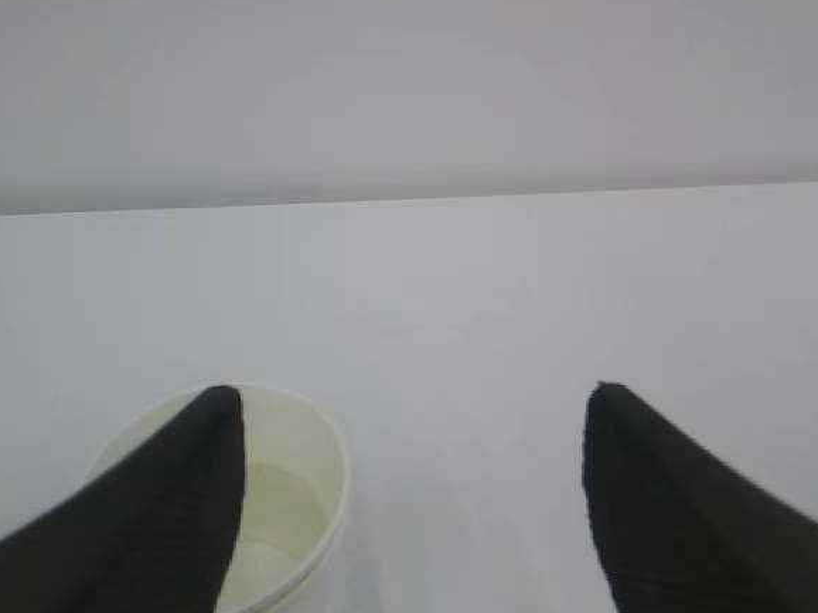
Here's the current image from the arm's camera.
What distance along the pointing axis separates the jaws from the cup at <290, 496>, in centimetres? 7.6
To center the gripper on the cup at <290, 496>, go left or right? left
